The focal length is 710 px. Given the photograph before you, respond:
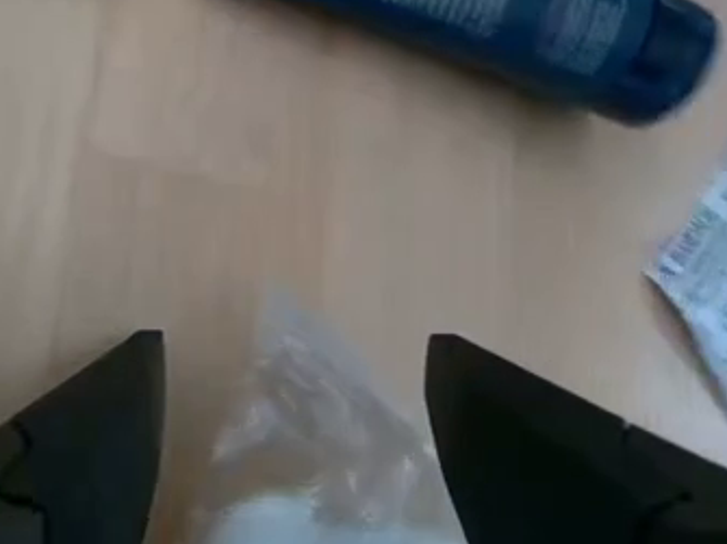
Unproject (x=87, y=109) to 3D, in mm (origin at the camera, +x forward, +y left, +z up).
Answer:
(106, 44, 26)

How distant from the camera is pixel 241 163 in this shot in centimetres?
12.1

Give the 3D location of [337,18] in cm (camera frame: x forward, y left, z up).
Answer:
(13.7, 0.5, 5.0)

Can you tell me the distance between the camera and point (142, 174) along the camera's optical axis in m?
0.110

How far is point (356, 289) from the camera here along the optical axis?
0.132 m

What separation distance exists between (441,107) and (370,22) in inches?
1.03

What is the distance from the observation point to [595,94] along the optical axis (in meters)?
0.152

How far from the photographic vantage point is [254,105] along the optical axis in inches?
4.88

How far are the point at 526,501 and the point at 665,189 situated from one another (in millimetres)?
130

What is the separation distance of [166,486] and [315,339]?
0.036 m

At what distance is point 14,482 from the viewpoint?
57 millimetres

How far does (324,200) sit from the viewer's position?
0.428 feet

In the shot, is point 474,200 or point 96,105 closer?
point 96,105

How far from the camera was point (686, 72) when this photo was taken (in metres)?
0.155

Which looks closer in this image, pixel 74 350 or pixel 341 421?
pixel 74 350

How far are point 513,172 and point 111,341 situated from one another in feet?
0.314

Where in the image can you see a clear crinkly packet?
[311,488]

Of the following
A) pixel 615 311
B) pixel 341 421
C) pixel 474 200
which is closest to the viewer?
pixel 341 421
